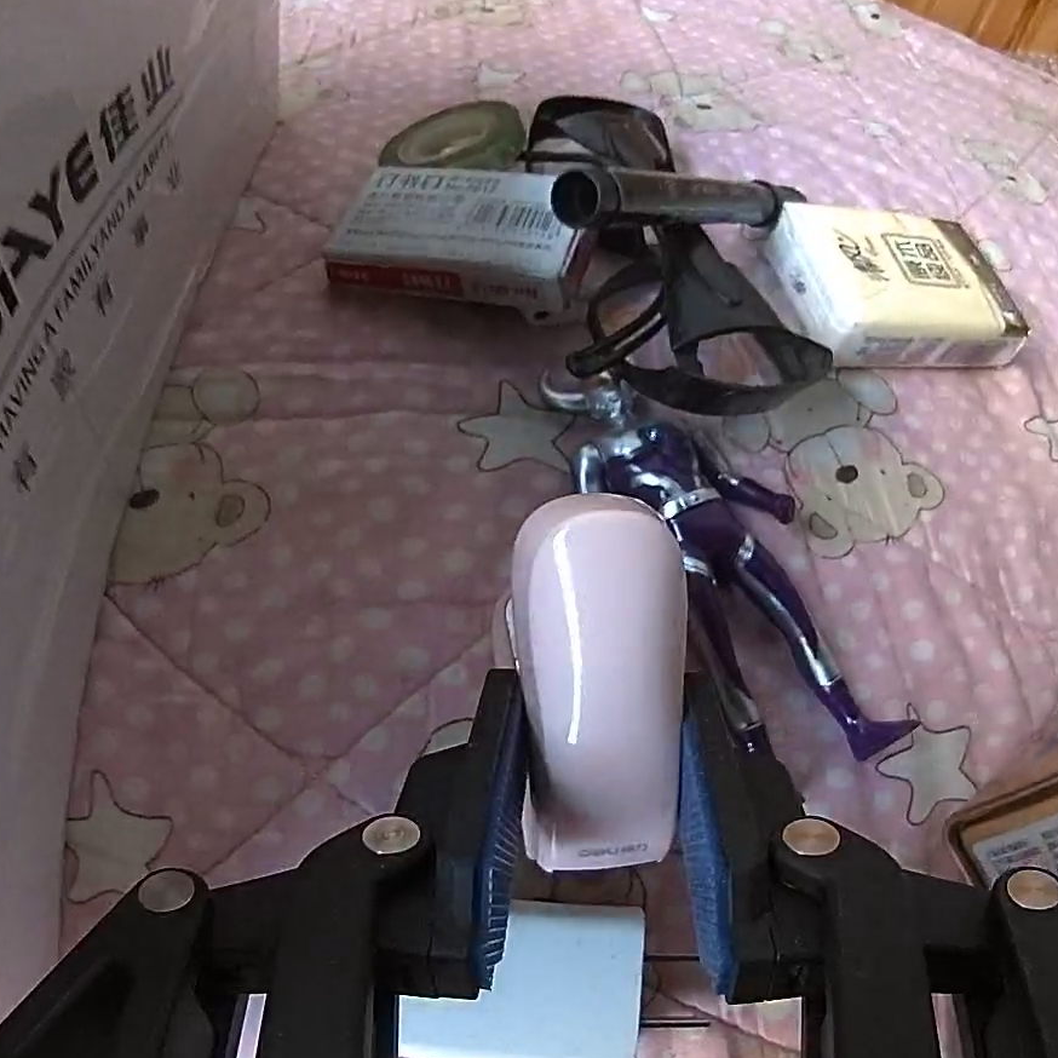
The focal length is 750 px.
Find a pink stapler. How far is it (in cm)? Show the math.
Pixel: (598, 617)
Edges: (522, 683), (682, 683)
Size in the image = 682 - 522 = 160 px
Real size: about 2.4 cm
Depth = focal length * real size / size in the image = 750 * 2.4 / 160 = 11.2 cm
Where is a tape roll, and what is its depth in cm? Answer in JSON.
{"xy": [477, 131], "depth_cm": 21.9}
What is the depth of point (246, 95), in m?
0.180
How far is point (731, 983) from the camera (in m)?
0.066
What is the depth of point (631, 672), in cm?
10.8
